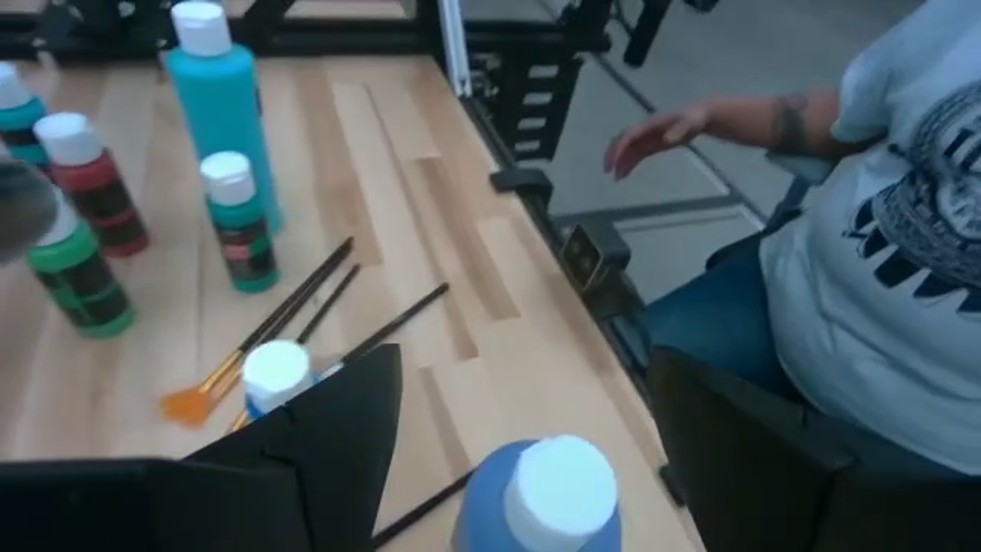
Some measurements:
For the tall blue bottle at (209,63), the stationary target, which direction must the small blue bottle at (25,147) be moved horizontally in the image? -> right
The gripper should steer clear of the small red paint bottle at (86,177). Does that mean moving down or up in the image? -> down
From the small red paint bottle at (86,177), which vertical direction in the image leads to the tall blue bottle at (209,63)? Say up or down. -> up
